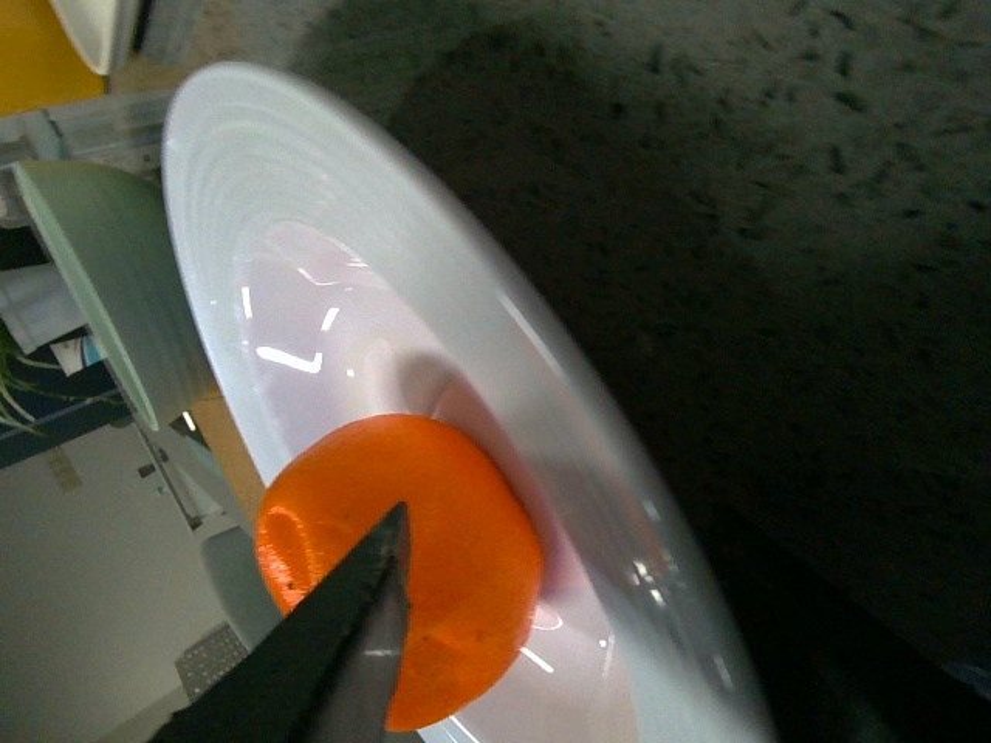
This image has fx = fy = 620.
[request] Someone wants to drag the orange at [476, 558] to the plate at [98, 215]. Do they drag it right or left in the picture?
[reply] left
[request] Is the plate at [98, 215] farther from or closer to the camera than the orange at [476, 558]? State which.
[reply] farther
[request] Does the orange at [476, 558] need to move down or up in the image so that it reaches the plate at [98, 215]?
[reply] up
